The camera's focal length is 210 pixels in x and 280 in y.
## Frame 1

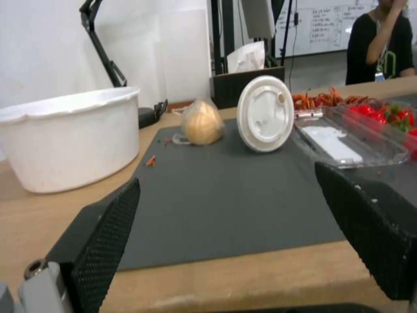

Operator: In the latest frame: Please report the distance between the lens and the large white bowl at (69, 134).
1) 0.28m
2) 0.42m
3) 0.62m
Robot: 1
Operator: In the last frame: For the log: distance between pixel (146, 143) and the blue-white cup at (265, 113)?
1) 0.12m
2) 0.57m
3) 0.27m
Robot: 3
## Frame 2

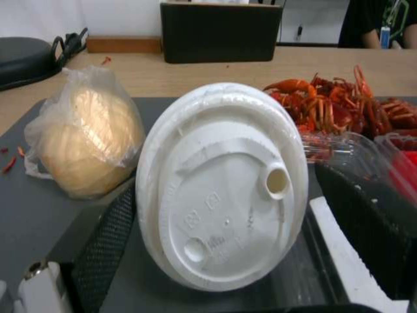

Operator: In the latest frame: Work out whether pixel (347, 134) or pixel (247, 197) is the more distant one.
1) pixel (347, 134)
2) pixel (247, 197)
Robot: 1
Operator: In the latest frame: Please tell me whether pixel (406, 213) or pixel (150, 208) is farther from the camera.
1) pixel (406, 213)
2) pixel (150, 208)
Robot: 2
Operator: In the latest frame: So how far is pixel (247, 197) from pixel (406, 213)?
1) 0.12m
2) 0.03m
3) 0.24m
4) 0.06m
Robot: 4
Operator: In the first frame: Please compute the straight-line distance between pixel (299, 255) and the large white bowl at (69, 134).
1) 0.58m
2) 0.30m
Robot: 2
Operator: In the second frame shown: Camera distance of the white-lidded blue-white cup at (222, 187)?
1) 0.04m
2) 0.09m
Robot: 2
